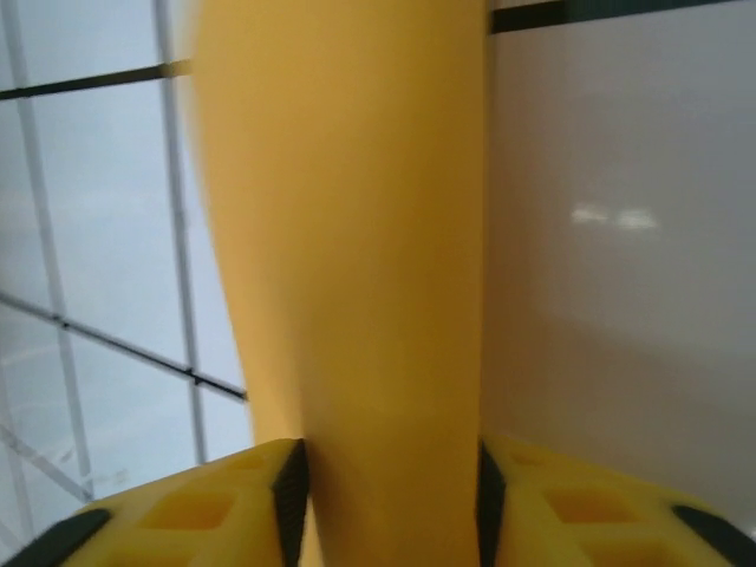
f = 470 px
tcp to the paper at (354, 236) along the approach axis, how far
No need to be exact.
0.02 m.
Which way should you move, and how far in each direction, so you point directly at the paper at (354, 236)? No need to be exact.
Left: 0.01 m, up: 0.04 m.
